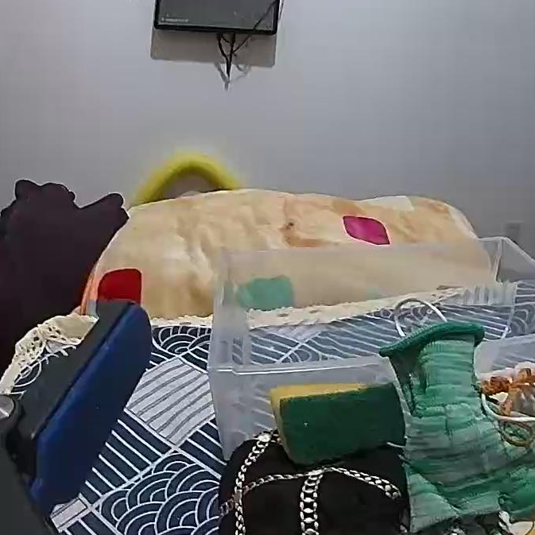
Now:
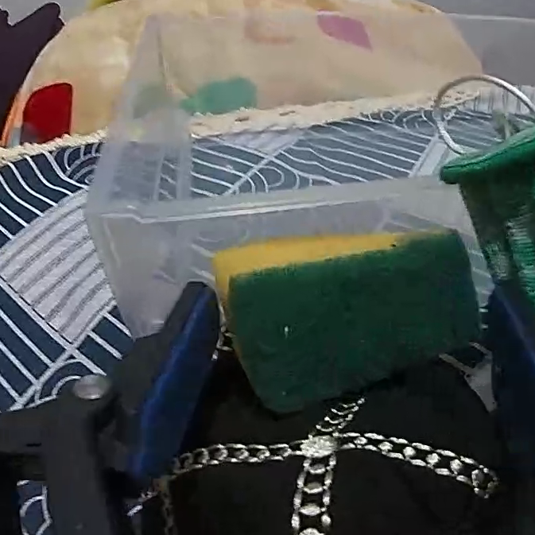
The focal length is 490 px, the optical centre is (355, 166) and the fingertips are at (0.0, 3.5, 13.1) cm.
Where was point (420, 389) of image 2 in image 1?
[372, 459]
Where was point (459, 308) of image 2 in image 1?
[394, 421]
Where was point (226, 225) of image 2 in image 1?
[278, 377]
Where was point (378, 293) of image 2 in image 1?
[352, 412]
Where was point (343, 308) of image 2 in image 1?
[334, 418]
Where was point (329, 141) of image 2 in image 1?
[342, 332]
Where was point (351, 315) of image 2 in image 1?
[339, 422]
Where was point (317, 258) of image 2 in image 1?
[322, 393]
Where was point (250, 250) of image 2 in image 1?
[290, 388]
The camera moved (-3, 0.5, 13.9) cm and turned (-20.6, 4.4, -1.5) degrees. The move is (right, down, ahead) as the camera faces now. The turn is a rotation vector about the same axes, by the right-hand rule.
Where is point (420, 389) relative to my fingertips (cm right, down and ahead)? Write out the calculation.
Match in image 1: (372, 459)
Lens distortion: too large to triangulate
Depth ≈ 11.2 cm
Right of the camera ≈ 1.6 cm
Down from the camera ≈ 5.6 cm
Offset = (right, down, depth) - fingertips = (1.6, 5.6, 11.2) - (0.0, 3.5, 13.1) = (1.6, 2.1, -1.9) cm
Is that point where the fingertips would close? maybe
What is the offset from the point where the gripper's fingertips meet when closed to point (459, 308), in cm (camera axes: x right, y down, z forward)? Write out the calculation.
Match in image 1: (394, 421)
Lens distortion: large, but it mostly cancels out here
With the camera's turn undone = (394, 421) rotated by (20.6, -4.4, 1.5) degrees = (350, 225)
Disparity in x = 350 - 459 = -109 px
Pixels from centre = 350 - 355 = -5 px
Depth = (focal length * move right - pixels from centre * move ahead) / disparity = (490 * (-3) - (-5) * 13.9) / (-109) = (-1470 - (-69.5)) / (-109) = -1400.5 / (-109) = 12.8 cm
Right of the camera ≈ 2.8 cm
Down from the camera ≈ 3.9 cm
Offset = (right, down, depth) - fingertips = (2.8, 3.9, 12.8) - (0.0, 3.5, 13.1) = (2.8, 0.4, -0.3) cm
Is that point where the fingertips would close? maybe
